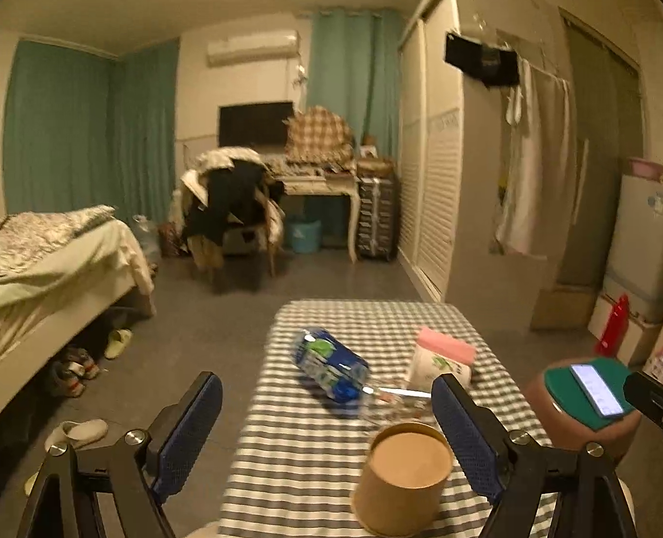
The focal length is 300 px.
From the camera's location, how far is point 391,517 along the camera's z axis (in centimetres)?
17.3

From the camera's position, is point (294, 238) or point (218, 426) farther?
point (294, 238)

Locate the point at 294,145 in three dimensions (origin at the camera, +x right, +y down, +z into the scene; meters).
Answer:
(-0.314, -1.086, 2.451)

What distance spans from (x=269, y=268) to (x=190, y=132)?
170.6 cm

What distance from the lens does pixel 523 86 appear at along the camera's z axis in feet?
3.245

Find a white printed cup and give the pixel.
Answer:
[436, 368]

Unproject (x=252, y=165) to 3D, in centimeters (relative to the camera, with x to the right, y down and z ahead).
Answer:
(-46.3, -61.6, 165.3)

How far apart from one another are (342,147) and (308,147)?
291 mm

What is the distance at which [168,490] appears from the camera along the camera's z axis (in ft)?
0.178

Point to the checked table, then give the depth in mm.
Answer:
(298, 453), 281 mm

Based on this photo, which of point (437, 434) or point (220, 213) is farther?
point (220, 213)

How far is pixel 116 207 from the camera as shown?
280.3 centimetres

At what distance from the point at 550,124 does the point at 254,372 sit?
179.4 cm

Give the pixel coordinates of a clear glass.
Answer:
[388, 400]

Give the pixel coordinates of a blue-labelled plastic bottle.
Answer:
[329, 364]

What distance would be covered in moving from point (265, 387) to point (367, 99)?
106.19 inches

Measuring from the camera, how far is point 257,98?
96.41 inches

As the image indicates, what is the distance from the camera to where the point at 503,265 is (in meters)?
1.319

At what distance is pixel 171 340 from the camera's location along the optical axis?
4.314ft

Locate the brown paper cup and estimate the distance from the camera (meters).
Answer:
(402, 480), 0.174 meters

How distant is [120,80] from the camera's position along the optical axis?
89.71 inches

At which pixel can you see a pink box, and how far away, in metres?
(444,344), 0.399 metres

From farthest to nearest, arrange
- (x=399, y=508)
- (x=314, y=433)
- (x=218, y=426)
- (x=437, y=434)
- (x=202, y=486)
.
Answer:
1. (x=218, y=426)
2. (x=202, y=486)
3. (x=314, y=433)
4. (x=437, y=434)
5. (x=399, y=508)
